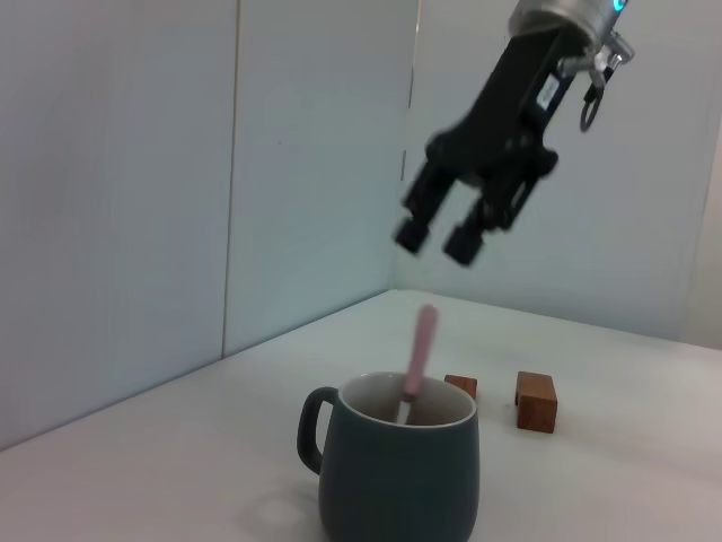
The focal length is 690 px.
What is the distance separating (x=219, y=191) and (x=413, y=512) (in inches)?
14.42

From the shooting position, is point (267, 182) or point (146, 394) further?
point (267, 182)

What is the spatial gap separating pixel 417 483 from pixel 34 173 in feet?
1.03

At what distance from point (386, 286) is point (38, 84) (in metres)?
0.63

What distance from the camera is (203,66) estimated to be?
0.58m

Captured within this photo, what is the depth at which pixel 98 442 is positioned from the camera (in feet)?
1.62

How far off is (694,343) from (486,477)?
1.760ft

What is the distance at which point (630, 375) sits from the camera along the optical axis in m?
0.72

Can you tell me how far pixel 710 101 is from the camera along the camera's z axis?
0.84 meters

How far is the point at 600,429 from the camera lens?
1.909 feet

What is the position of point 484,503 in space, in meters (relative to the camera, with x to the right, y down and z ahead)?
(0.086, 0.151, 0.455)

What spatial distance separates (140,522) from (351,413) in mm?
148

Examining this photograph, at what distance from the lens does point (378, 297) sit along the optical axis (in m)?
0.96

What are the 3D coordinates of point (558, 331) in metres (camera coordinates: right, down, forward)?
(0.257, 0.072, 0.862)

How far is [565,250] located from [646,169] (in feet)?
0.46

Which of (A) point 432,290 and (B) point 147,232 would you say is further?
(A) point 432,290

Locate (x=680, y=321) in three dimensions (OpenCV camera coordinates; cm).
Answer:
(41.9, 6.1, 88.8)

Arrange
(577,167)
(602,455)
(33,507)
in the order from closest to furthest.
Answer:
1. (33,507)
2. (602,455)
3. (577,167)

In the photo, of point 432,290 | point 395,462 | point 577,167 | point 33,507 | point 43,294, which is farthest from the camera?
point 432,290

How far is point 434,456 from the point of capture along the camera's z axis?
355 millimetres

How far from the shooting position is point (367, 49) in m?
0.83

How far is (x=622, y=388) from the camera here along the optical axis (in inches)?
26.76

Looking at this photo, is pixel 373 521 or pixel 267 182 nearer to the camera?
pixel 373 521
